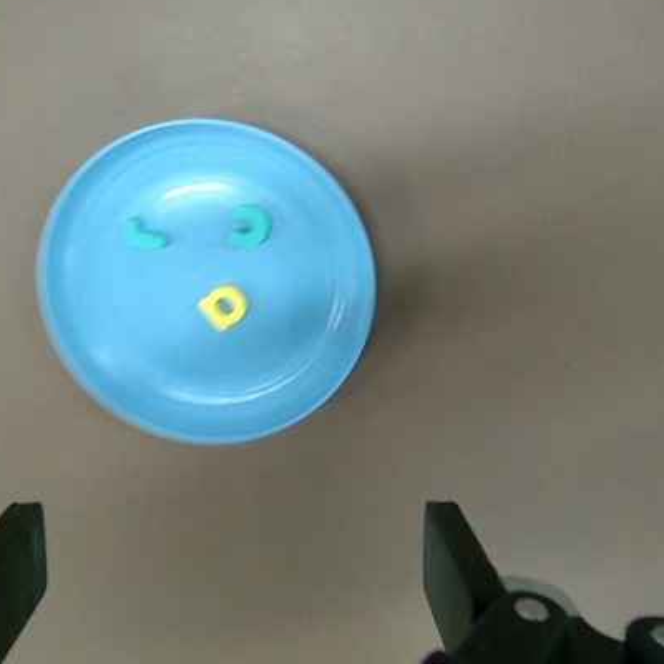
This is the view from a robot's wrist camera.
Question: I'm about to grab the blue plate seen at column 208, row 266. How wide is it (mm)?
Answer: About 198 mm.

